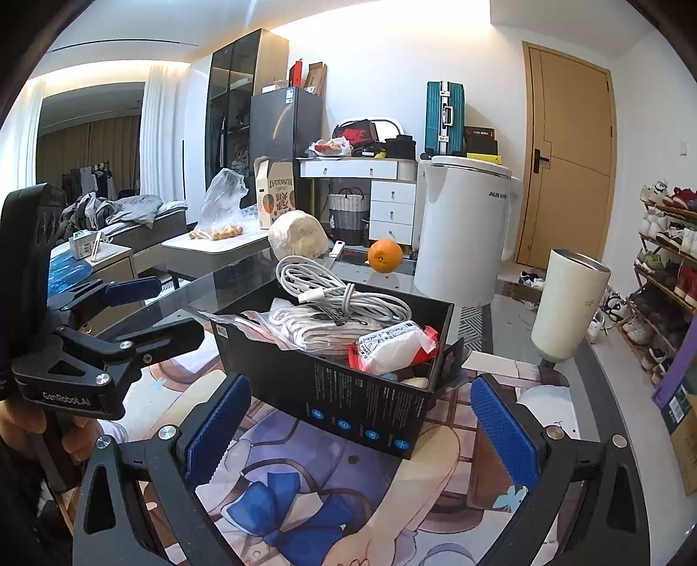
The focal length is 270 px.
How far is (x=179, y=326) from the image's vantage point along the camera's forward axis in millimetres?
117

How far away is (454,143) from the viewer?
5.075ft

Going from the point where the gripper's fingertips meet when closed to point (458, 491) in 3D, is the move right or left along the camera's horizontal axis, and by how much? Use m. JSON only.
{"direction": "right", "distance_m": 0.065}

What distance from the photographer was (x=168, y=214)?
1432mm

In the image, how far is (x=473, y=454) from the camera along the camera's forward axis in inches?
6.54

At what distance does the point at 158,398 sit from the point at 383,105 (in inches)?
99.55

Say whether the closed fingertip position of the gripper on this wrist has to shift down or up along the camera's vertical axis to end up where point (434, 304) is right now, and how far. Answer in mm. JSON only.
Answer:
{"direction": "up", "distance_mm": 34}

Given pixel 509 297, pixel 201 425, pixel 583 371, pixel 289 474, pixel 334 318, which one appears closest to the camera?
pixel 201 425

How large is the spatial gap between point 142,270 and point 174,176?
208.2 centimetres

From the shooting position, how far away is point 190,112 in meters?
2.09

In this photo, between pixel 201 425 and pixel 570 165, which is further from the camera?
pixel 570 165

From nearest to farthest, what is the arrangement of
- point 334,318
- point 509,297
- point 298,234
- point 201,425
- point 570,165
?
point 201,425 → point 334,318 → point 509,297 → point 298,234 → point 570,165

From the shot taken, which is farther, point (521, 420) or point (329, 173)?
point (329, 173)

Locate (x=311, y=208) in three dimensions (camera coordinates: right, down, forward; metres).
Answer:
(-0.460, -0.857, 2.326)

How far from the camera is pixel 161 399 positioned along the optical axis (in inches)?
7.36

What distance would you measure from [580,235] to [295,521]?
2.65m

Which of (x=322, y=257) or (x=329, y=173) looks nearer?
(x=322, y=257)

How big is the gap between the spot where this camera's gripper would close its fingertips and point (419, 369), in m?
0.06

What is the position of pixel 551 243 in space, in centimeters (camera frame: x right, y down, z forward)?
(167.8, -51.7, 188.4)

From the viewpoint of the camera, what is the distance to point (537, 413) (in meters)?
0.20

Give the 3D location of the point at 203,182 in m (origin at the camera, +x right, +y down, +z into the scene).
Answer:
(-1.821, -1.377, 2.464)

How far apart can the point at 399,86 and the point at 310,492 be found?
259.9 centimetres

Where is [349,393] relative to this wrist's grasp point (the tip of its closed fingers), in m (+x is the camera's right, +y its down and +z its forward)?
(-0.008, 0.018, 0.024)

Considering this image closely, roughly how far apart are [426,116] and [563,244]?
1586 millimetres

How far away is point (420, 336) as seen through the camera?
165 mm

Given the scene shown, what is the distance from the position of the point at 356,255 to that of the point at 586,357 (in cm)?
48.7

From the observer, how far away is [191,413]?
71 millimetres
